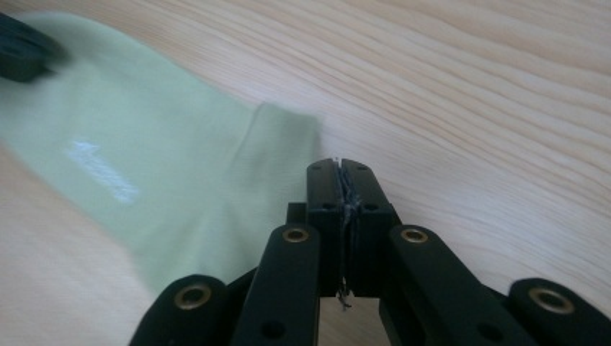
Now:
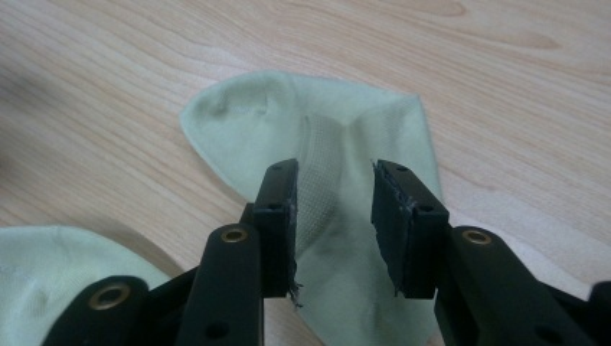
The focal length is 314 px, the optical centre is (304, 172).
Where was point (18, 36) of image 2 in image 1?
out of view
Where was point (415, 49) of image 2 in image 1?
out of view
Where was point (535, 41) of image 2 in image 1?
out of view
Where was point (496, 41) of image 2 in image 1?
out of view
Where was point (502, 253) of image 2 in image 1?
on the gripper
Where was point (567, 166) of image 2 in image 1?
out of view
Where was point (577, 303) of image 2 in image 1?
on the gripper
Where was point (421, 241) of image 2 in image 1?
on the gripper
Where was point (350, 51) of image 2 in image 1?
out of view
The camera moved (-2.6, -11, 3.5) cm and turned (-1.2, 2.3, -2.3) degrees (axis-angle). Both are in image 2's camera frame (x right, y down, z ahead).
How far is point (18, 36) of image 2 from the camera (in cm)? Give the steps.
Match in image 1: out of view, so can't triangulate
Depth by eye ≈ 17.5 cm
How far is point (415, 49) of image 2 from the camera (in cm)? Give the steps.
Match in image 1: out of view, so can't triangulate
Depth by eye ≈ 16.6 cm
